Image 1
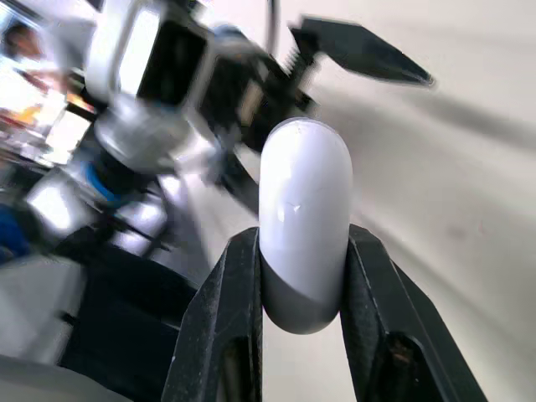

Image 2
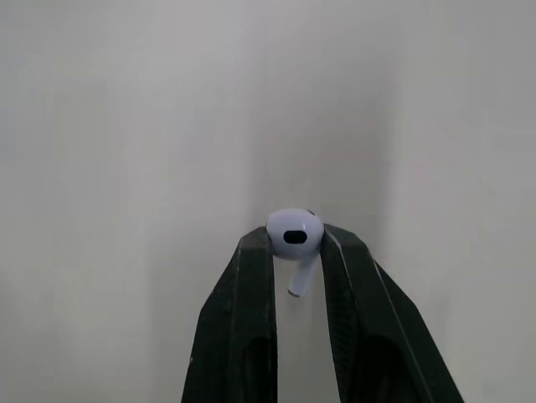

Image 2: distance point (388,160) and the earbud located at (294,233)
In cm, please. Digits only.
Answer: 4.1
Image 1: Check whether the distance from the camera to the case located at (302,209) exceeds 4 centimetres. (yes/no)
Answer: yes
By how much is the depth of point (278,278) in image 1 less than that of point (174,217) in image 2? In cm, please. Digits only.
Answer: 3.5
